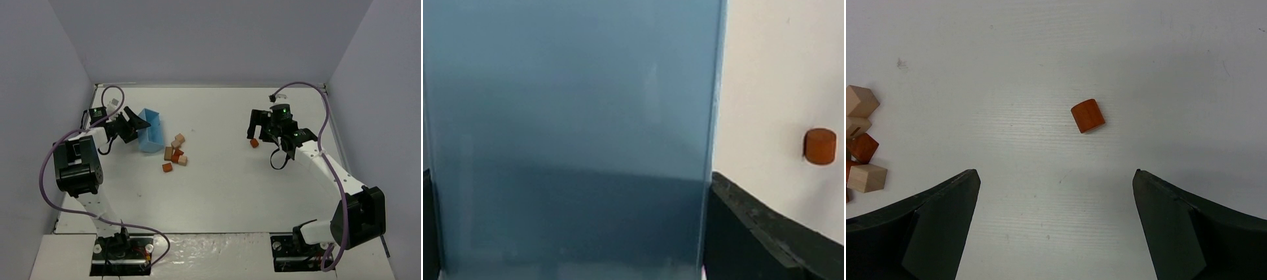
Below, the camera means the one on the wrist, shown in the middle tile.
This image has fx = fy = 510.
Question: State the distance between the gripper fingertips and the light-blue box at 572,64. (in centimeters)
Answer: 4.6cm

